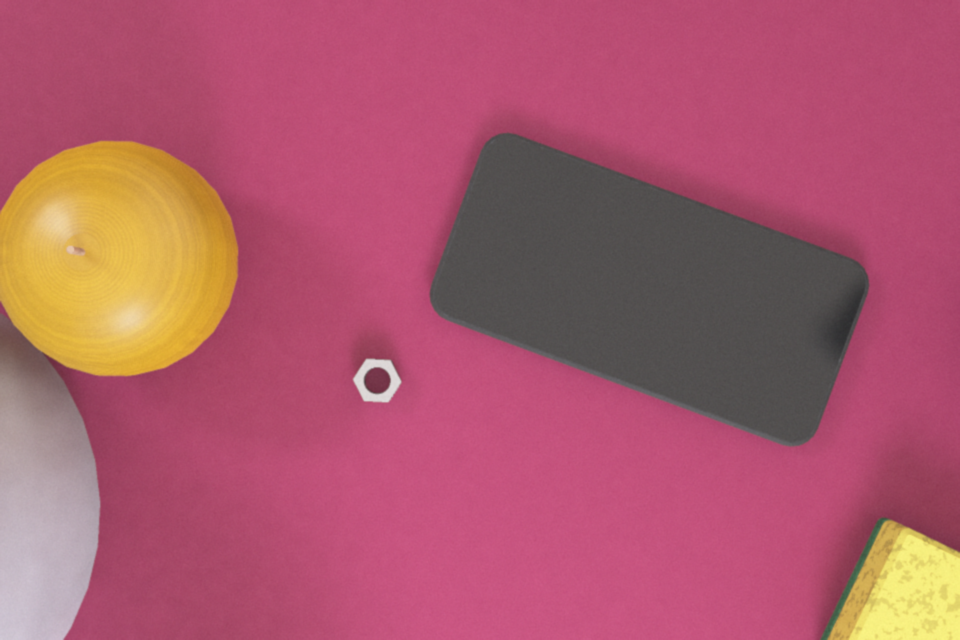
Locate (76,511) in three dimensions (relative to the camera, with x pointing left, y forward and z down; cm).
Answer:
(14.9, 42.8, 7.1)

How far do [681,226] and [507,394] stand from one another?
9.4 centimetres

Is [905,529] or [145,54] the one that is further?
[145,54]

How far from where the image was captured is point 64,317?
0.384 metres

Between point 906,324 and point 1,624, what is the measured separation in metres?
0.343

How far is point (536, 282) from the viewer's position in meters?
0.447

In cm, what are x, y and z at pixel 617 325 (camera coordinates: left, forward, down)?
(-5.3, 44.7, 0.2)

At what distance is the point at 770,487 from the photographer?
17.90 inches

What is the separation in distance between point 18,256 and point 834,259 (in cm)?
29.6

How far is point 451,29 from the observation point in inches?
17.98

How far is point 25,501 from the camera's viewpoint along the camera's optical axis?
380 mm

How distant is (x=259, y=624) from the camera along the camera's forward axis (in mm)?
455

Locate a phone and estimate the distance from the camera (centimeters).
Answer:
(649, 289), 44.7 centimeters

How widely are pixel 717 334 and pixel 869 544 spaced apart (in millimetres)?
101

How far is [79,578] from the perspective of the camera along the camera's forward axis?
44.0 centimetres

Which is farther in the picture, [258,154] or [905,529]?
[258,154]

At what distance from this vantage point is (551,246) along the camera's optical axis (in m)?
0.448
